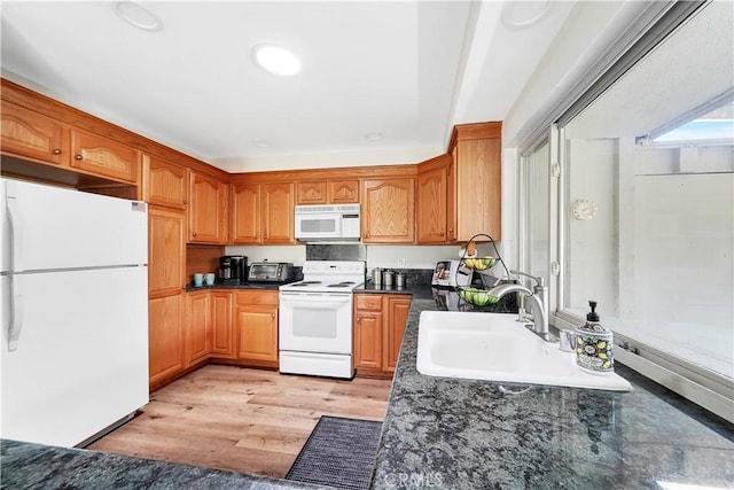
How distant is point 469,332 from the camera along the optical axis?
4.64 ft

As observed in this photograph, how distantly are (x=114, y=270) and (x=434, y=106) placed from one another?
2.53 m

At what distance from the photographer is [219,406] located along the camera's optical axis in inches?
89.5

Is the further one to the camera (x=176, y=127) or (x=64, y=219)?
(x=176, y=127)

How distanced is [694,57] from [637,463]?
3.70 ft

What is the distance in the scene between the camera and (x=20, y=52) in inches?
64.5

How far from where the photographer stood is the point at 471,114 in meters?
2.04

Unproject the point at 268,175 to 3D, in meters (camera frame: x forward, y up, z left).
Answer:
(3.31, 0.80, 1.12)

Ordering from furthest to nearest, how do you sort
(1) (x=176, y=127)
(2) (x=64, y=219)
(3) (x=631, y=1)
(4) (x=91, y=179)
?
(1) (x=176, y=127)
(4) (x=91, y=179)
(2) (x=64, y=219)
(3) (x=631, y=1)

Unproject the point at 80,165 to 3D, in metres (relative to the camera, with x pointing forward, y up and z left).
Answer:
(1.93, 0.53, 1.90)

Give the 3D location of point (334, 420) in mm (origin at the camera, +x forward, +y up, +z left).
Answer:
(2086, -1263, 235)

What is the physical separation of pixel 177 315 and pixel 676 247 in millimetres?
3269

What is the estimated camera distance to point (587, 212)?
1.42 meters

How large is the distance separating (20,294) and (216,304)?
165 centimetres

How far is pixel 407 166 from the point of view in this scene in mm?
3031

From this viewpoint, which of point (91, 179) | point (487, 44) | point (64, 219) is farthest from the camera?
point (91, 179)

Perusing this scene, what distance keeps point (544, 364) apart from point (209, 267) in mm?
3411

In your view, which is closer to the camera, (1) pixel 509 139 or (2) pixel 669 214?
(2) pixel 669 214

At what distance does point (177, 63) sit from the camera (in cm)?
171

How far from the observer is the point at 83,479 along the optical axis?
39 cm

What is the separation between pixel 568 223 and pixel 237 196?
127 inches

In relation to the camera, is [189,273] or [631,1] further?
[189,273]

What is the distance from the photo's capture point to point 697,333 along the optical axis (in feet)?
2.85
